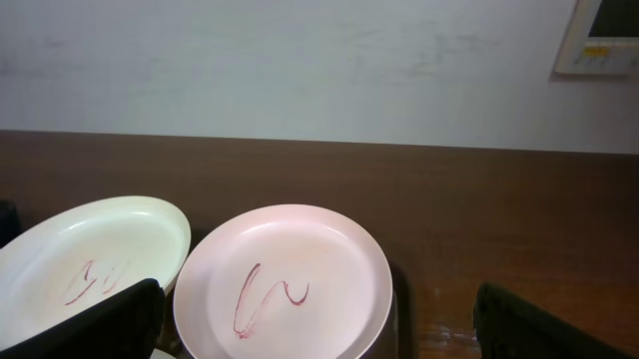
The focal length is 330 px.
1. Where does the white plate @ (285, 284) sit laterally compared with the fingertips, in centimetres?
2.9 to the left
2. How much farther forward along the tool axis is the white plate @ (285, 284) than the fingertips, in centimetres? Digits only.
15.4
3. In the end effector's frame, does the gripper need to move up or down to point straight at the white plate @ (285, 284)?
down
